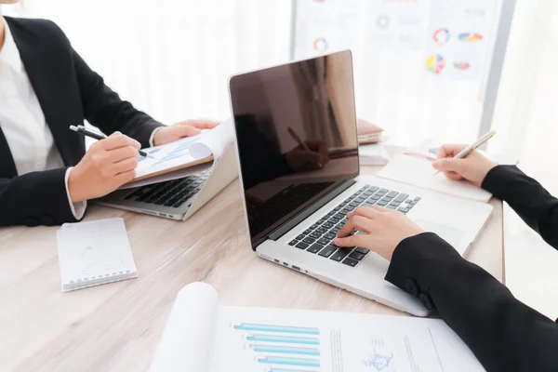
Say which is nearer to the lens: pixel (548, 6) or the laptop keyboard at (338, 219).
the laptop keyboard at (338, 219)
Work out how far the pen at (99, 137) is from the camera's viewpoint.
Its depth is about 105.6 centimetres.
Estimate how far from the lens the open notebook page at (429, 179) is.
Roughly 116.3 centimetres.
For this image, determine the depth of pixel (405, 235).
Pixel (405, 235) sits about 86.4 centimetres away.
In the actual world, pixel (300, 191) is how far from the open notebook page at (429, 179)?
About 28.7 centimetres apart.
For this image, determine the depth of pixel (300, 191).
Looks like 98.1 centimetres.
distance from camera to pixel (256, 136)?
It's 89.2 centimetres away.
